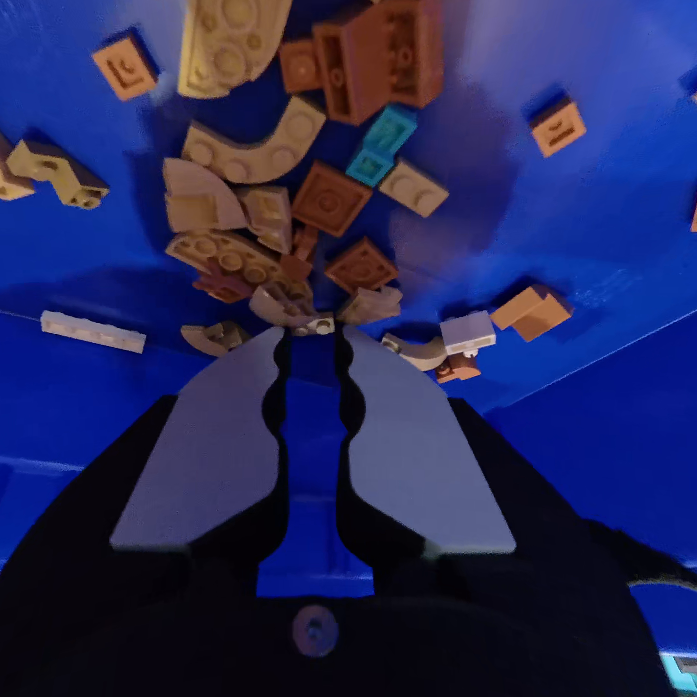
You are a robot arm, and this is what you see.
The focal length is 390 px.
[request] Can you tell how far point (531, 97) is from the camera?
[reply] 8.6 cm
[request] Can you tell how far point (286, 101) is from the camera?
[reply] 8.3 cm
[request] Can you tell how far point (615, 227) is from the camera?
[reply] 11.6 cm
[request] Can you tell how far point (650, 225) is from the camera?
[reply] 11.6 cm
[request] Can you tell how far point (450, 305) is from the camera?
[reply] 13.9 cm
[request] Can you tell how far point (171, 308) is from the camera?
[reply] 13.0 cm
